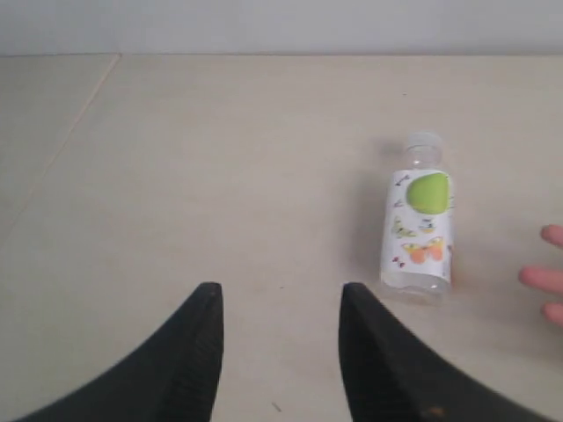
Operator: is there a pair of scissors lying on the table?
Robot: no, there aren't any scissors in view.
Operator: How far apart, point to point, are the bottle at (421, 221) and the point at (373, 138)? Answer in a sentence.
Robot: The distance from the bottle at (421, 221) to the point at (373, 138) is 17.7 cm.
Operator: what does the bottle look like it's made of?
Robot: clear plastic
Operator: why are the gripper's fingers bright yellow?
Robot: they're actually black
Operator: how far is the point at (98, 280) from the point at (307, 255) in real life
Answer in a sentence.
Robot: A straight line from the point at (307, 255) to the point at (98, 280) would be 33.1 cm long.
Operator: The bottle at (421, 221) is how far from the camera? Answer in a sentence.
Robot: The depth of the bottle at (421, 221) is 41.2 cm.
